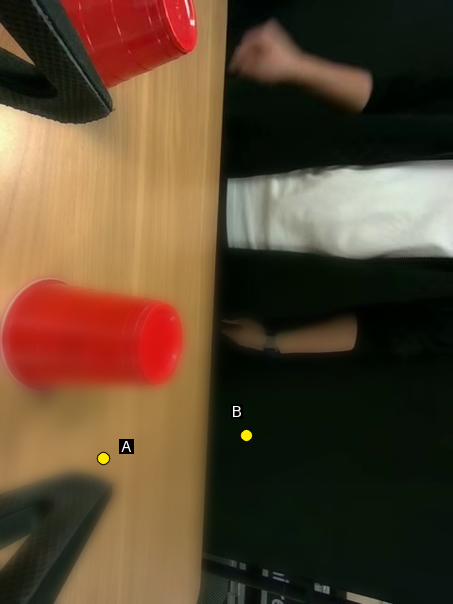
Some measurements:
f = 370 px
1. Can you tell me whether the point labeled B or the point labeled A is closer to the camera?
The point labeled A is closest.
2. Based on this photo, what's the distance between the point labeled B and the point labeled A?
That's roughly 60.3 cm.
